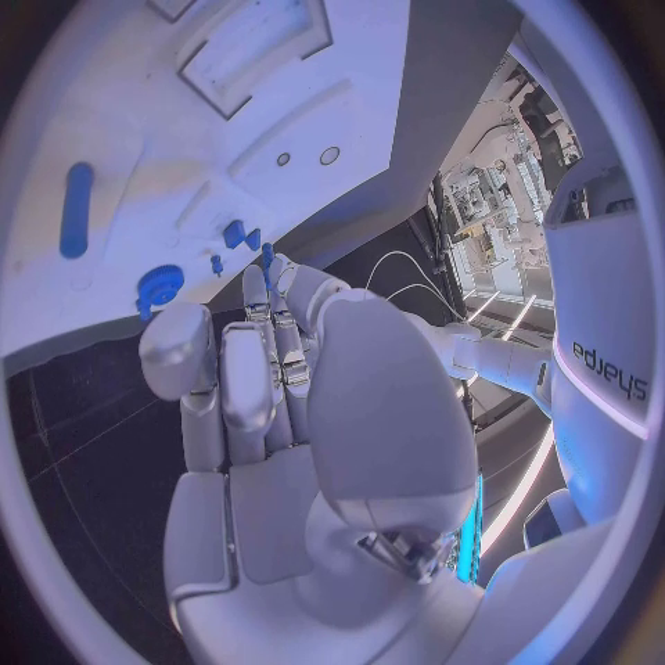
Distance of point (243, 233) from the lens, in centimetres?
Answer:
~17.9cm
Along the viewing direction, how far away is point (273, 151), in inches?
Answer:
~4.8in
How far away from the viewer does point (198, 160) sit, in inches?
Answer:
~3.7in
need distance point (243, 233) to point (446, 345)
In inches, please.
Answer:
~17.3in
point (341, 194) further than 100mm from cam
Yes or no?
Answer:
Yes
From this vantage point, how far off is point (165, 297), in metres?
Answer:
~0.182m
